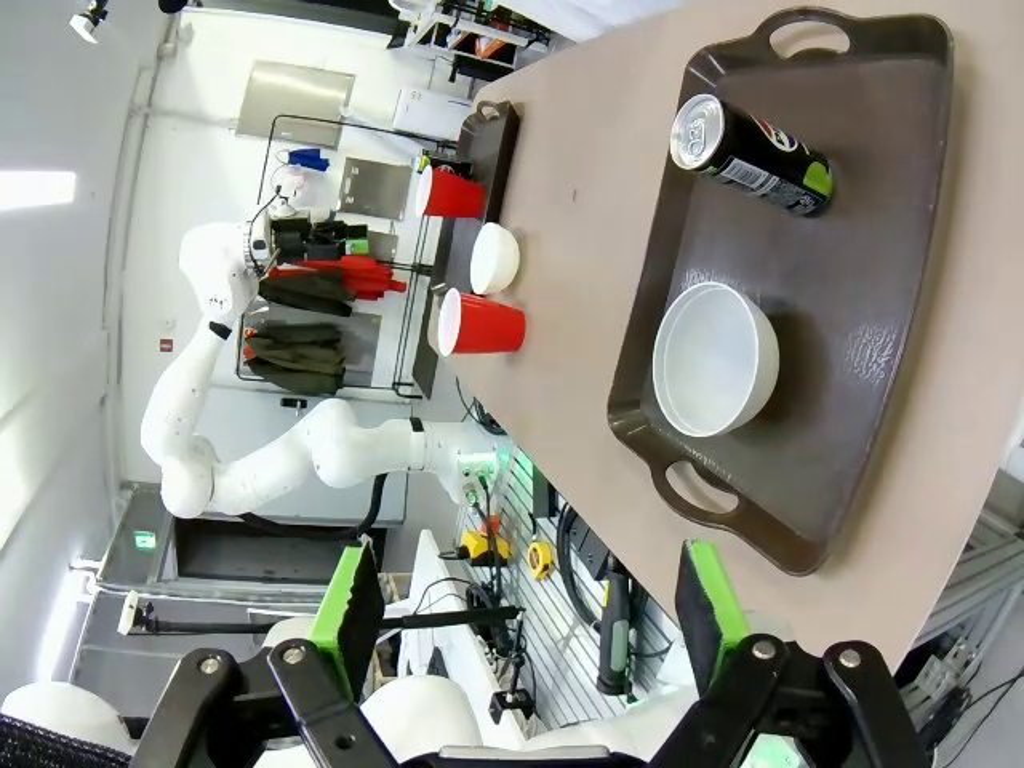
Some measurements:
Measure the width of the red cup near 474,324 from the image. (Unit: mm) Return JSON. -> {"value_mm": 77}
